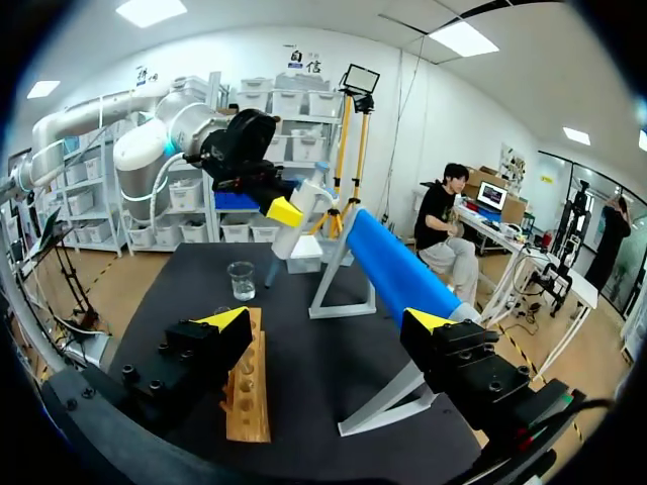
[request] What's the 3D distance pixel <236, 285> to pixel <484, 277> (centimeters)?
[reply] 217.5
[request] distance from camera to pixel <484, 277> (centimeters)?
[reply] 168.0
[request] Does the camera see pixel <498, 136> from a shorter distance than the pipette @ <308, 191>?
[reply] No.
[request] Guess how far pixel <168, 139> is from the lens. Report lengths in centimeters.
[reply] 25.6
